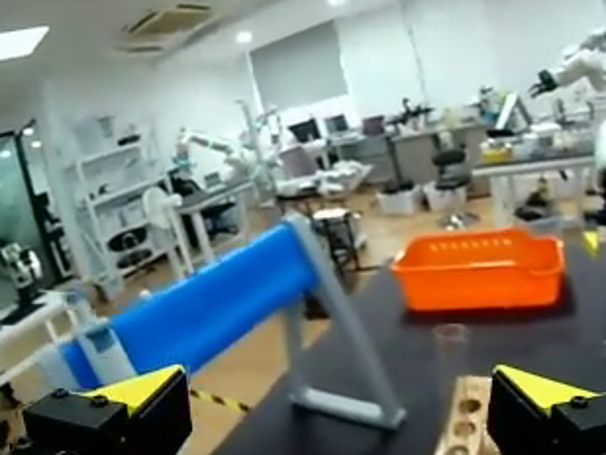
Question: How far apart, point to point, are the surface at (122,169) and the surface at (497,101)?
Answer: Approximately 14 feet.

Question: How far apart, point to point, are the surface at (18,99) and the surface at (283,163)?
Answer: Approximately 14 feet.

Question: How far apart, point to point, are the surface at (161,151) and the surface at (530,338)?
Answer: Approximately 17 feet.

